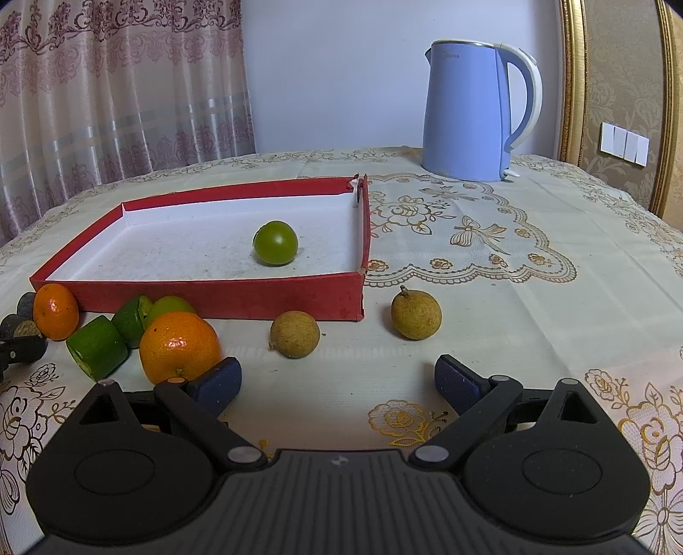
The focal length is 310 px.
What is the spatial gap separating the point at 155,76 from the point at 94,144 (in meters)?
0.320

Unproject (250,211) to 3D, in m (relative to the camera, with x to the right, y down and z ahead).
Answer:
(-0.099, -0.080, 0.341)

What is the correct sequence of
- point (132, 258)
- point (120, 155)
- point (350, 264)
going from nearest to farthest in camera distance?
point (350, 264), point (132, 258), point (120, 155)

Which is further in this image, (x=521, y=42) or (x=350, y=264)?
(x=521, y=42)

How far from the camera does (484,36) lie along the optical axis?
2.292 ft

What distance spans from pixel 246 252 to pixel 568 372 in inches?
10.14

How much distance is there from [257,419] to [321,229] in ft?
0.652

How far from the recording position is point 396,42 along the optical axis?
0.842 meters

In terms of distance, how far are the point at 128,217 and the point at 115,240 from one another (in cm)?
4.7

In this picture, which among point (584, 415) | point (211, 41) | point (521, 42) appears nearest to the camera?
point (584, 415)

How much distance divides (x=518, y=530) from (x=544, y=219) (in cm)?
37.6

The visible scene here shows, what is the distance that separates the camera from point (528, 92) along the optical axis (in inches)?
13.37

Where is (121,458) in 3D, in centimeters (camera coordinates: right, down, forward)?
(-4.4, 3.5, 4.6)

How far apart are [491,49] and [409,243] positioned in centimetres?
35.3

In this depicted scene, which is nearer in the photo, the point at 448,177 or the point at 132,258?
the point at 132,258

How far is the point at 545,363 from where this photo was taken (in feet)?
0.489

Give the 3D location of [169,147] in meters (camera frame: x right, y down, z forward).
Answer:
(-0.604, -0.490, 0.951)

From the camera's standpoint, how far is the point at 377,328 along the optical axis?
0.613 feet

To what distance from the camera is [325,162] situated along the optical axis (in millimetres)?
541

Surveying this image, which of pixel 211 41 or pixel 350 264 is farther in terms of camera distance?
pixel 211 41

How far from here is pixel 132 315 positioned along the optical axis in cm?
16.4

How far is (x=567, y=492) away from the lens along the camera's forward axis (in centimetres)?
3.6

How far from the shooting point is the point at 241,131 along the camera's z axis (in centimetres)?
125.5
